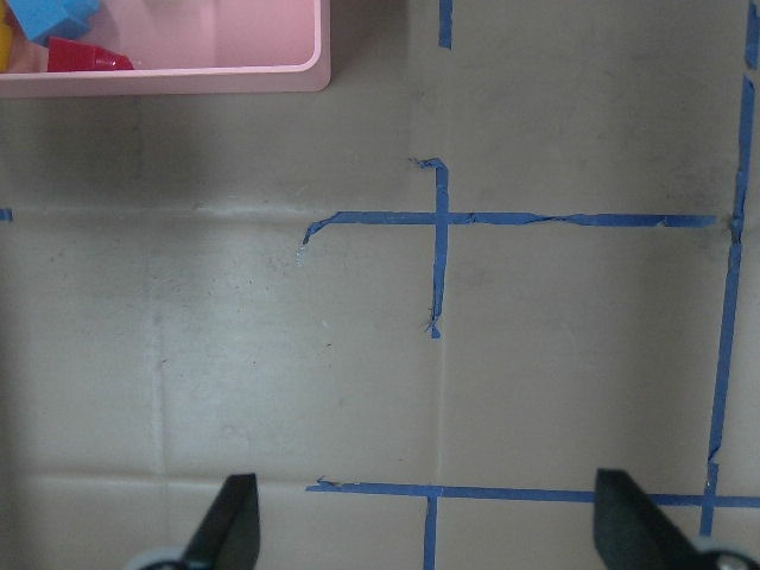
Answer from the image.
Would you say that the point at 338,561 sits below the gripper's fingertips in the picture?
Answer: yes
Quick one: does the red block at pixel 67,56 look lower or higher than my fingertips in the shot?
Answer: higher
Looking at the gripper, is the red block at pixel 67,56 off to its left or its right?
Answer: left
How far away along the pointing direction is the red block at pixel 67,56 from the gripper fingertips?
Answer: 288 mm
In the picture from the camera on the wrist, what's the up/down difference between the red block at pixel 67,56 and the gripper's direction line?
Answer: up 204 mm
